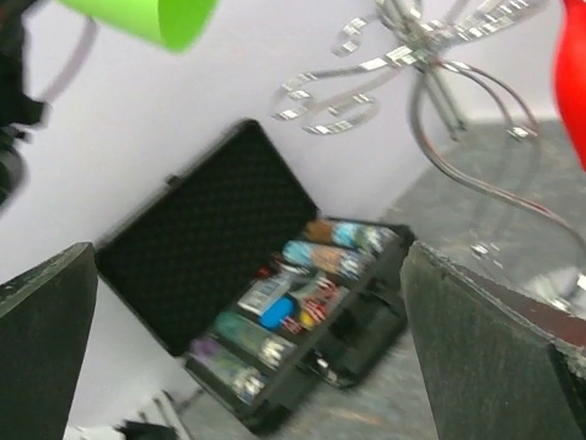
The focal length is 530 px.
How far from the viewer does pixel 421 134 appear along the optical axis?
44.3cm

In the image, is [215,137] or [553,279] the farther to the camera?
[215,137]

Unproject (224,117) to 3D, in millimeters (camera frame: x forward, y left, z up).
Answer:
(834, 110, 164)

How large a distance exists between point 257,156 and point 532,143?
417mm

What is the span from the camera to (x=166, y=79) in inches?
30.80

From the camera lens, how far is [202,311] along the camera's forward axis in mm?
802

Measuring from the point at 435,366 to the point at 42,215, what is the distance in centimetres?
71.5

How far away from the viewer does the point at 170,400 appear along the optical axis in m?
0.831

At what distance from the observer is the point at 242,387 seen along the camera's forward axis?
0.647 metres

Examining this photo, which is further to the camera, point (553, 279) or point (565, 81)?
point (553, 279)

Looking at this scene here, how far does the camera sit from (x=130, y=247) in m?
0.736

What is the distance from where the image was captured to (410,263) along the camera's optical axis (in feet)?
0.473

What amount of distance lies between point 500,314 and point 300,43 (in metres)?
0.842

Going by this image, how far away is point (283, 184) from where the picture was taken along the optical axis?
85.6cm

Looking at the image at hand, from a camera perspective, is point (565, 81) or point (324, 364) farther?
point (324, 364)

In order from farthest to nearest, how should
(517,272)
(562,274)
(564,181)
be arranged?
(564,181) → (517,272) → (562,274)

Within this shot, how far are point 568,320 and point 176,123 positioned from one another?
0.757m

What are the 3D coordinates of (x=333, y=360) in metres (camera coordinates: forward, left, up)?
(0.644, -0.047, -0.166)

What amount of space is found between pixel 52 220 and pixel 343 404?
0.465m

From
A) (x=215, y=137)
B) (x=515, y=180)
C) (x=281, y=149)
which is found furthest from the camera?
(x=281, y=149)

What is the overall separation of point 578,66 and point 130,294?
60.3cm

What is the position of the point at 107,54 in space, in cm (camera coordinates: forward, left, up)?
(73.7, 26.8, 23.9)

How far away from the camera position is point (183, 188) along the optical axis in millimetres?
769
